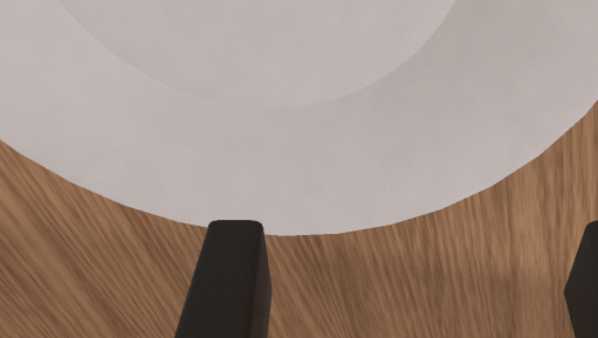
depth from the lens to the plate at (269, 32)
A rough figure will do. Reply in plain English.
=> It's about 18 cm away.
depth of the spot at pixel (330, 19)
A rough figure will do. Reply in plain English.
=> It's about 17 cm away.
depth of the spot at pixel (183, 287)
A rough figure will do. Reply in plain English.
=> It's about 26 cm away.
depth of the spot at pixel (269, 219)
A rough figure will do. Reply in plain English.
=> It's about 21 cm away.
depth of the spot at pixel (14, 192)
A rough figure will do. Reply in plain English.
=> It's about 24 cm away.
